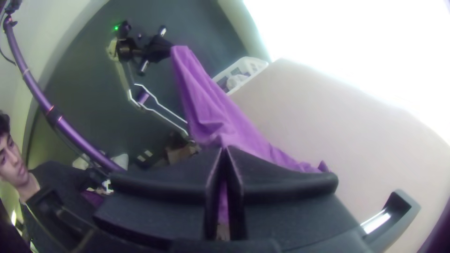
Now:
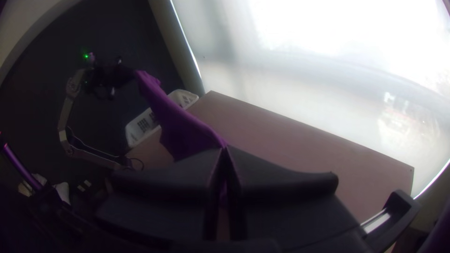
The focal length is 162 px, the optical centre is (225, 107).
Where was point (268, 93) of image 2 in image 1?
[337, 60]
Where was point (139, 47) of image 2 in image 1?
[198, 18]
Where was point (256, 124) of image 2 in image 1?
[329, 90]
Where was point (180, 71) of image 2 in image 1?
[243, 40]
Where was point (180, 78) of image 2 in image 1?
[243, 45]
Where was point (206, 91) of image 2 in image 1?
[274, 59]
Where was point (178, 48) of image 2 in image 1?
[240, 16]
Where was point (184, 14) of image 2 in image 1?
out of view
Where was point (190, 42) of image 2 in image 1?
[251, 9]
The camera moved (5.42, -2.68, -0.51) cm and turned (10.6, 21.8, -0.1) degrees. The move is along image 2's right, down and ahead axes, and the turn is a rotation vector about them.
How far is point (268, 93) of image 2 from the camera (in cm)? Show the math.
In image 1: (337, 60)
Lens distortion: too large to triangulate
Estimated depth ≈ 89.9 cm
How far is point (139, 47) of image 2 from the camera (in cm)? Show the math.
In image 1: (198, 18)
Lens distortion: too large to triangulate
Estimated depth ≈ 149.2 cm
